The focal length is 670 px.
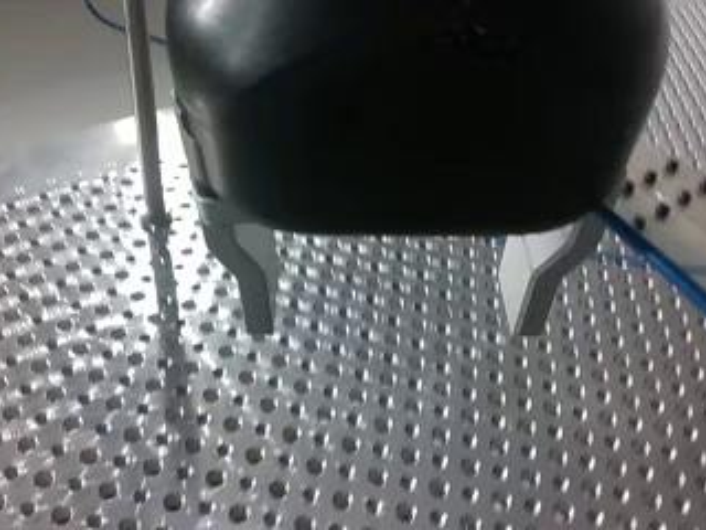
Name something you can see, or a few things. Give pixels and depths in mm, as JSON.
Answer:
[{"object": "thin upright post", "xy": [146, 111], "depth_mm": 370}]

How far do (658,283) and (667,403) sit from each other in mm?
98

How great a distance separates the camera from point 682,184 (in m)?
0.515

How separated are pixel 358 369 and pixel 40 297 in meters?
0.176

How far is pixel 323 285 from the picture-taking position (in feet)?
1.281

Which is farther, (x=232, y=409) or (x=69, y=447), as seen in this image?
(x=232, y=409)

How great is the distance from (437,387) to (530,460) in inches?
2.27

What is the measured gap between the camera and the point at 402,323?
0.375 metres

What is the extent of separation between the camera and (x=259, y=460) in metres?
0.306

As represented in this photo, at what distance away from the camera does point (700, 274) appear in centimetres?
43.7

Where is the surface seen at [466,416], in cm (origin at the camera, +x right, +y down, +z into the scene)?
(5.7, 7.6, 33.7)

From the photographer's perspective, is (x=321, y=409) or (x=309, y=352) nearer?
(x=321, y=409)

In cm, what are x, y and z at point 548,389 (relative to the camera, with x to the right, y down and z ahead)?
(10.4, 6.6, 35.7)

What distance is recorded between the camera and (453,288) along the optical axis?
0.401 metres

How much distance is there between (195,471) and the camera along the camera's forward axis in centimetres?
29.4

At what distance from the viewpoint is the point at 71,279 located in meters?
0.372

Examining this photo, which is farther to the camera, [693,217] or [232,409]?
[693,217]

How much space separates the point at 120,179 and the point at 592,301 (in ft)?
1.020
